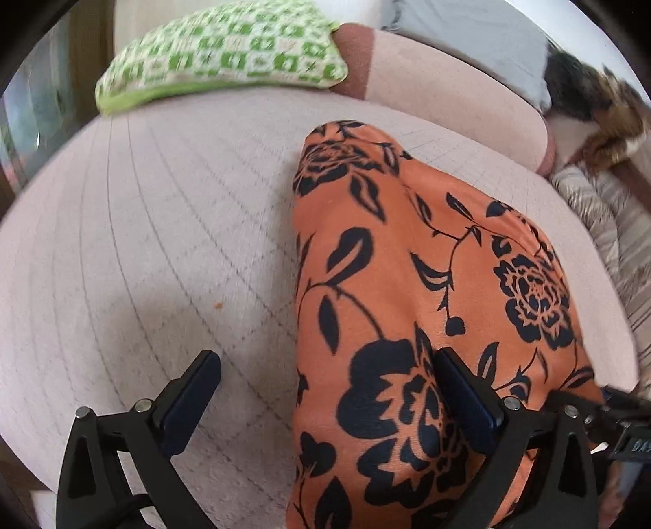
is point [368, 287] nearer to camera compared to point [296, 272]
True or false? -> true
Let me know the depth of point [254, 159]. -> about 9.0 inches
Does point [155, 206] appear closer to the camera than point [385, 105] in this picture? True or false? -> true
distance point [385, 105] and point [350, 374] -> about 25.3 inches
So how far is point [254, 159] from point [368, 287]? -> about 8.2 inches
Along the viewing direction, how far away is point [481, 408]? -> about 2.4 inches
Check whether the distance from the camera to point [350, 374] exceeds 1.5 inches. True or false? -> true
